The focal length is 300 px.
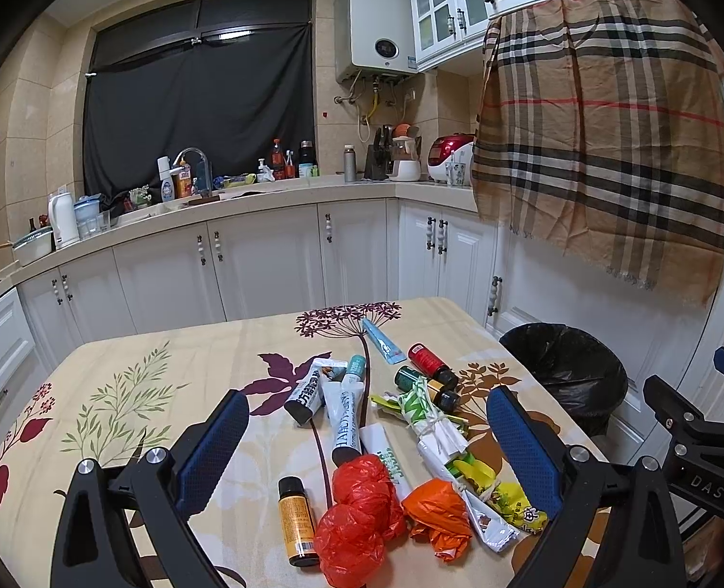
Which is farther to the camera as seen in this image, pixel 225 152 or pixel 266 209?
pixel 225 152

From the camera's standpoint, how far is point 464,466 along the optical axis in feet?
0.593

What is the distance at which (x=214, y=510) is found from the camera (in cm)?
16.6

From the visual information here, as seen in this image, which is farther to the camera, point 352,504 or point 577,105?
point 577,105

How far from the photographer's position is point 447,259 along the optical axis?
0.982 m

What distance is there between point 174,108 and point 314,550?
1.950 meters

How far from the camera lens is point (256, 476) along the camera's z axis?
204 mm

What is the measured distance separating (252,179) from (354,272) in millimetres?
832

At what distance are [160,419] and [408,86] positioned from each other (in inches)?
75.07

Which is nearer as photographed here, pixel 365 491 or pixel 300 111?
pixel 365 491

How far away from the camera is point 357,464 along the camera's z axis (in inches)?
7.10

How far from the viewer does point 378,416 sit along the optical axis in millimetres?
272

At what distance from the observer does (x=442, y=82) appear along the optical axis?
1.236m

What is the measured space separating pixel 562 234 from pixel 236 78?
178.5 cm

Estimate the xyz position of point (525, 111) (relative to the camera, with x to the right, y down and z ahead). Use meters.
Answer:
(0.354, -0.408, 0.482)

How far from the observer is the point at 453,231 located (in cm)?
92.0

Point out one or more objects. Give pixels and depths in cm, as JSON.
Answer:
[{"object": "blue sachet", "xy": [382, 341], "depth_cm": 37.4}, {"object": "red bag", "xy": [358, 516], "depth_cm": 13.6}, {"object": "yellow bottle", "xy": [298, 521], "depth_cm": 15.0}, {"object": "bin", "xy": [569, 368], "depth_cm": 51.6}, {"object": "desk", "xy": [123, 372], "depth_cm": 32.5}, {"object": "orange bag", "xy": [437, 511], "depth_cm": 14.0}]

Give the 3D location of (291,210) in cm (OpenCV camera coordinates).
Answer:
(-27.4, -32.6, 109.4)
